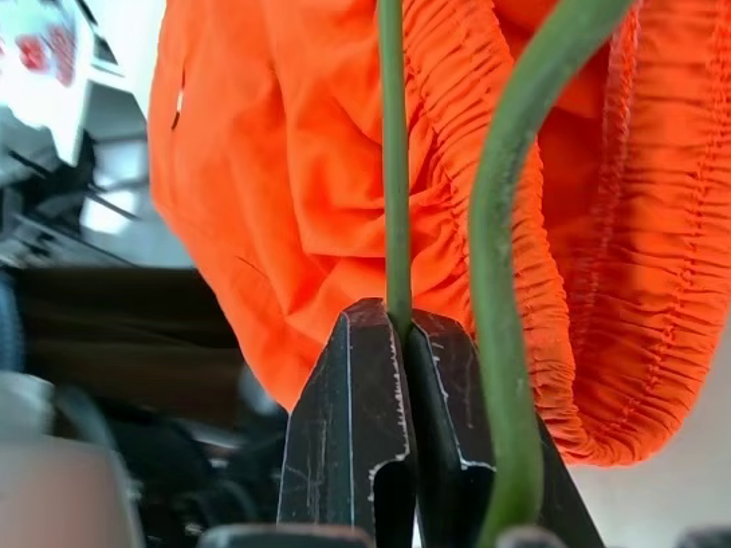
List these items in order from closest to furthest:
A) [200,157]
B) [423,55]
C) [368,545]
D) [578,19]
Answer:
[368,545] → [578,19] → [423,55] → [200,157]

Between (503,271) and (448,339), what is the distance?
0.01 meters

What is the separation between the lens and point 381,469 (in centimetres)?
5.6

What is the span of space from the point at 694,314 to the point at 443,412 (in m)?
0.09

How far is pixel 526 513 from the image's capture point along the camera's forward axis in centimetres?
5.7

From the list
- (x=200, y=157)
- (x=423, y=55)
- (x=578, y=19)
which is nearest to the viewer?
(x=578, y=19)

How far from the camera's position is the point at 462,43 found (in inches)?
4.10

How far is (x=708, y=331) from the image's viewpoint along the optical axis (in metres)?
0.12

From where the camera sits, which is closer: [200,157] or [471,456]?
[471,456]

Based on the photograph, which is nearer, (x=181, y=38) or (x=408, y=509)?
(x=408, y=509)

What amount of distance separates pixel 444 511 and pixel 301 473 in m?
0.02

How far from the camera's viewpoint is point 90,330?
2.563 ft

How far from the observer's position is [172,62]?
0.27 m

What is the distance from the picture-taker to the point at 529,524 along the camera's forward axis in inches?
2.23

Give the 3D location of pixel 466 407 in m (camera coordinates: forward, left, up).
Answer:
(0.061, -0.012, -0.016)

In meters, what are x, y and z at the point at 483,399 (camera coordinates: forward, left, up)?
(0.062, -0.014, -0.015)

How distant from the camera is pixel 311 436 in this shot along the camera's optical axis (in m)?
0.06

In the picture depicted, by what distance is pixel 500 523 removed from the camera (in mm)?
56

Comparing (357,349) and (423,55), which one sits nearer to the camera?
(357,349)

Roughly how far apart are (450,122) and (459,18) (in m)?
0.02

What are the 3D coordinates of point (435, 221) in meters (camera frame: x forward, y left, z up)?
(0.108, -0.014, 0.011)

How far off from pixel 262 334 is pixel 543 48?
0.535ft

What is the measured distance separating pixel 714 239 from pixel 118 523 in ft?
0.93
